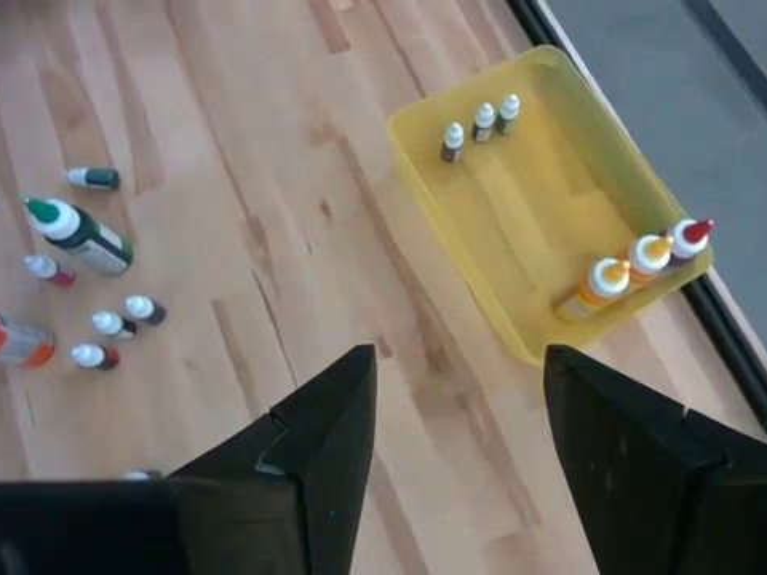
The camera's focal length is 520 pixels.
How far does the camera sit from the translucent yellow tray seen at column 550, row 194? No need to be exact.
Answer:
0.51 m
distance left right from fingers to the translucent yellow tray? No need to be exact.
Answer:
0.12 m right
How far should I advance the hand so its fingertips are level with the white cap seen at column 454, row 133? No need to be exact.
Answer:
0.40 m
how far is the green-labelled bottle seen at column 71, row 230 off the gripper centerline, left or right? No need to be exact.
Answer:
0.28 m left
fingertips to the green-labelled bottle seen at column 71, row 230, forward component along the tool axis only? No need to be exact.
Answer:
0.29 m
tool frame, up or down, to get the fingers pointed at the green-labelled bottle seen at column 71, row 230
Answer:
down
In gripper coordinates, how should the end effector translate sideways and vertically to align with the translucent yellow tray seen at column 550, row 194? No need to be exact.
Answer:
0.12 m right and 0.04 m down
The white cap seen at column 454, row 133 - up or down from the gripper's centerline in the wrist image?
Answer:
up
